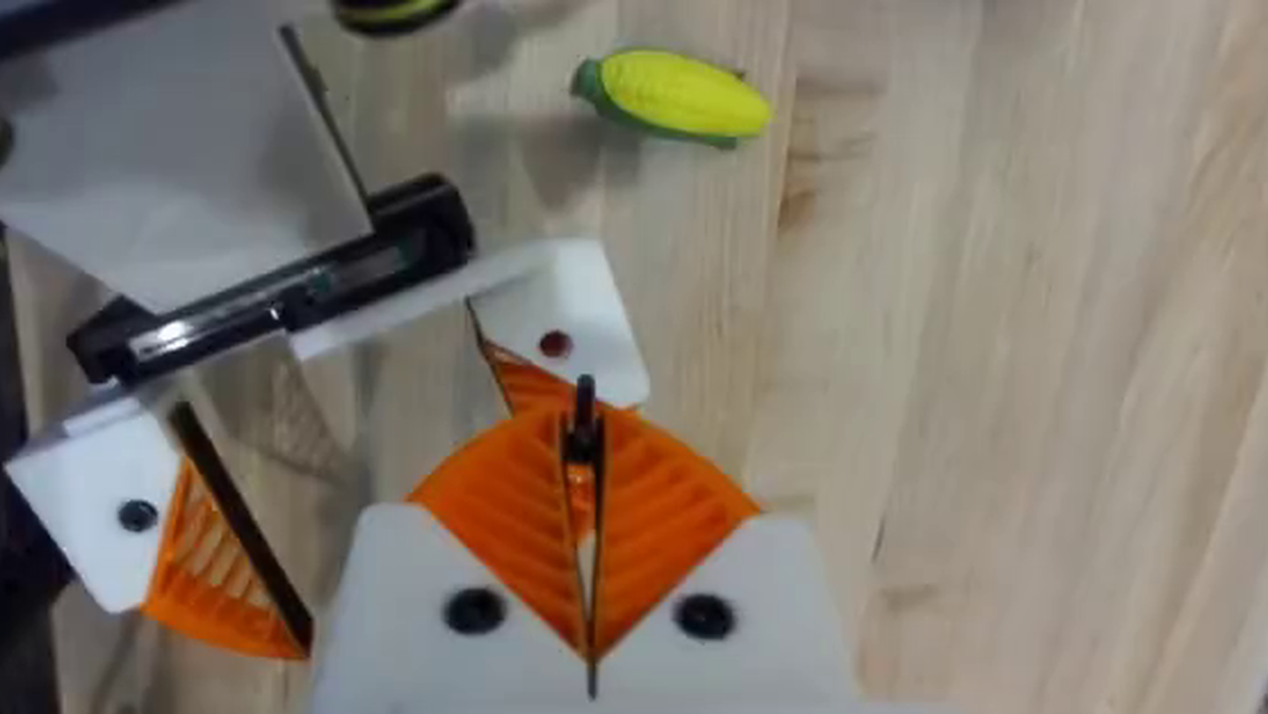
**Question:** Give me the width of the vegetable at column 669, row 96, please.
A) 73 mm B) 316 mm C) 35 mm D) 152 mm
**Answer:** C

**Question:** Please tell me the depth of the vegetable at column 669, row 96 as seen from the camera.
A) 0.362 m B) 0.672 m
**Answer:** A

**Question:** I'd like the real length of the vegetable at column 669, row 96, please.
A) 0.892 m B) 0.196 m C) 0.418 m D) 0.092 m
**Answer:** D

